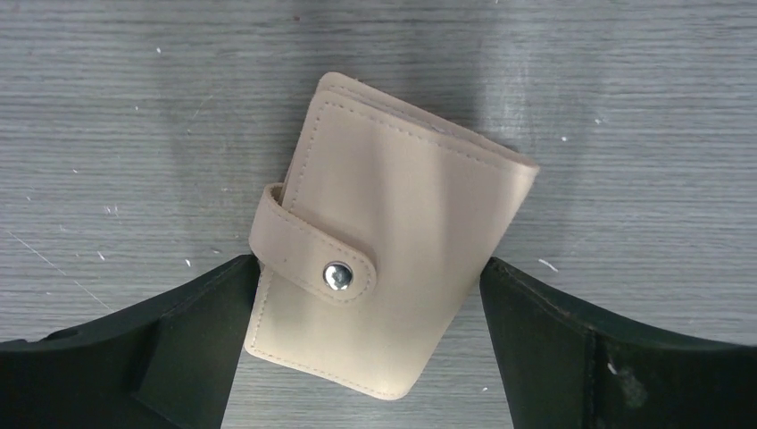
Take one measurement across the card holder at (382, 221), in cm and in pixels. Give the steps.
Actual size ≈ 7.7 cm
Opposite edges: (262, 196), (468, 293)
Size in the image = √((468 − 262)² + (293 − 196)²) = 228 px
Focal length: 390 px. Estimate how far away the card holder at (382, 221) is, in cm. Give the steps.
Distance = focal length × actual size / size in the image = 390 × 7.7 / 228 = 13.2 cm
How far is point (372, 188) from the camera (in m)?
0.118
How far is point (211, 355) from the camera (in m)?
0.109
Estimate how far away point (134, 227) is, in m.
0.148
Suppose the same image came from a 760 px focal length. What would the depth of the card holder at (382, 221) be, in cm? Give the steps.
Distance = focal length × actual size / size in the image = 760 × 7.7 / 228 = 25.7 cm
